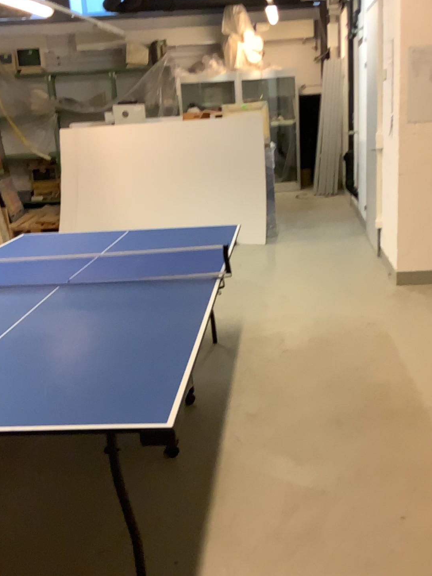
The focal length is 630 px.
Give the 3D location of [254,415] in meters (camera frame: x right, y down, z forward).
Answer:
(0.19, 0.64, 3.17)

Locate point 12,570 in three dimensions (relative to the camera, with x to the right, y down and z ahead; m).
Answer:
(-0.71, 0.99, 2.23)

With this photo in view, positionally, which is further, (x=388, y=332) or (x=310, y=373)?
(x=388, y=332)

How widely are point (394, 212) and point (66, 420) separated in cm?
381

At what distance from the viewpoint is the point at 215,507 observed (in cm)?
247

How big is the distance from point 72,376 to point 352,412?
5.50ft

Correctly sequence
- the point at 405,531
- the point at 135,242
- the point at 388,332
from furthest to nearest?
the point at 388,332 → the point at 135,242 → the point at 405,531

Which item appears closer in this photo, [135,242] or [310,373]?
[135,242]

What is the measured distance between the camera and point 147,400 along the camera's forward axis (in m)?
1.72

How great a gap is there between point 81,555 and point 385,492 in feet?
3.88

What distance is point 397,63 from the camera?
15.6 feet

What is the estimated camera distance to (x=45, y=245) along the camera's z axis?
3.47 meters

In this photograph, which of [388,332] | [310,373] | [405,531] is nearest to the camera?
[405,531]

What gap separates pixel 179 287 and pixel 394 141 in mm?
2831

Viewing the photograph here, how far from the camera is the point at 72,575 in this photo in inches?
85.6

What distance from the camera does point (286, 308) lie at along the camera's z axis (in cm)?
468

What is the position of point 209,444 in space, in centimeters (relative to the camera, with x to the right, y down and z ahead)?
(-3, 73, 293)

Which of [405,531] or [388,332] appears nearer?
[405,531]

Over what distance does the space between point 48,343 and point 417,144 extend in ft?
11.7

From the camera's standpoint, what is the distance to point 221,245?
10.1 ft

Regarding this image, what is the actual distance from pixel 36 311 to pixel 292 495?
1.27 metres

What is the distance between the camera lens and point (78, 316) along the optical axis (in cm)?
248

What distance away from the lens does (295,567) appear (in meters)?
2.13
